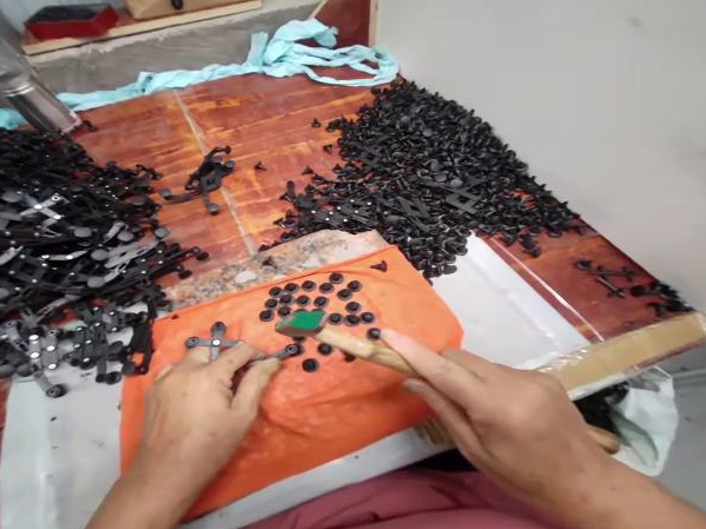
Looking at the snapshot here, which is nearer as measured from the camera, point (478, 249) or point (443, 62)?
point (478, 249)

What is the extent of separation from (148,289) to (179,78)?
541mm

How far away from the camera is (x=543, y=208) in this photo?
475 millimetres

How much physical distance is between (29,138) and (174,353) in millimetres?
518

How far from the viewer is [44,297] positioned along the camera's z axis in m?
0.40

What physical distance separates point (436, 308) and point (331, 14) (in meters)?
0.68

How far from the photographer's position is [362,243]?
43.1cm

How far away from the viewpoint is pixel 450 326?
1.259 feet

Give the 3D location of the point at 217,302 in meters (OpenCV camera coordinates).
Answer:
(-0.150, 0.054, 0.398)

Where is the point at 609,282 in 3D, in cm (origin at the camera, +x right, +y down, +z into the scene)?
(27.3, 2.2, 43.9)

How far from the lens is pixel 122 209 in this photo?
429 millimetres

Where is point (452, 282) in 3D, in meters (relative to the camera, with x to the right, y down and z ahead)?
(0.108, 0.023, 0.432)

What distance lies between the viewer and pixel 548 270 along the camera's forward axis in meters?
0.44

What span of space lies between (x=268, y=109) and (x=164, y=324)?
0.47m

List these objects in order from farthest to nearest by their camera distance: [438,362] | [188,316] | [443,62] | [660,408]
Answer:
1. [660,408]
2. [443,62]
3. [188,316]
4. [438,362]

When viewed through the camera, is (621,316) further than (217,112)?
No

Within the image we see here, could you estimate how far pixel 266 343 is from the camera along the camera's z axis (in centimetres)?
37.4

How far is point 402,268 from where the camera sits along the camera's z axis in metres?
0.41

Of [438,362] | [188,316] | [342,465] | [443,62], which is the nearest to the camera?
[438,362]

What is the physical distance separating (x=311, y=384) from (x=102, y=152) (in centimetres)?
57.6

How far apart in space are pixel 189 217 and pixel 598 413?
3.404 ft

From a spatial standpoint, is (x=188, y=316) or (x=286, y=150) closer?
(x=188, y=316)

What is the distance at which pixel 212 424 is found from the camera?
0.900 ft
